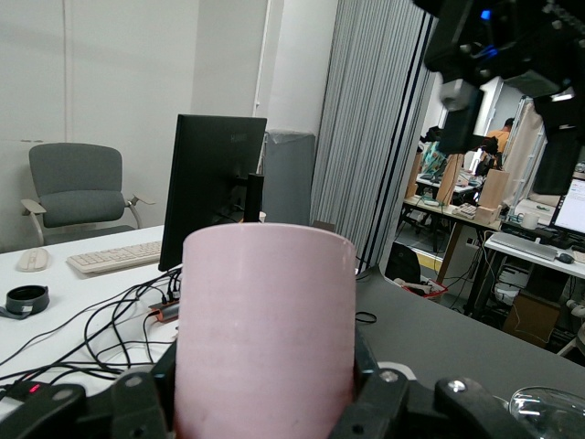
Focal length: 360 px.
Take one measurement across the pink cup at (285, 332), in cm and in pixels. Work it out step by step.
Physical span ≈ 6.1 cm
Opposite edges: (179, 329), (354, 334)
Span in the image = √((354 − 179)² + (334 − 329)²) = 175 px
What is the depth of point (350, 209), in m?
2.520
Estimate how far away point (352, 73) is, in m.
2.359
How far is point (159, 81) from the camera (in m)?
2.302
